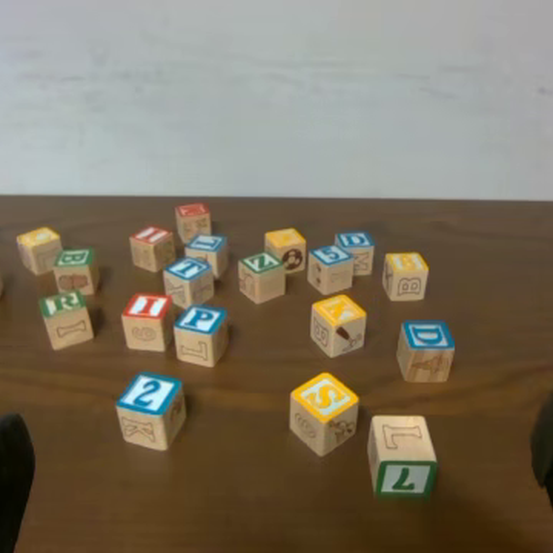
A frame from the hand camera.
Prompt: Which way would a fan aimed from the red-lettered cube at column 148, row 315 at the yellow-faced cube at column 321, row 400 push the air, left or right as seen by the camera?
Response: Right

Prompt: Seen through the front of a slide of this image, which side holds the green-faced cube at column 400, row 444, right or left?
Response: Right

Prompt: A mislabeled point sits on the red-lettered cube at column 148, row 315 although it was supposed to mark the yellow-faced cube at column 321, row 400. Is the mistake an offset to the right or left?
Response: Left

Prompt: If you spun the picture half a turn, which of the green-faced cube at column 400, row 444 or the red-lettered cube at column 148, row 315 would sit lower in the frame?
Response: The red-lettered cube

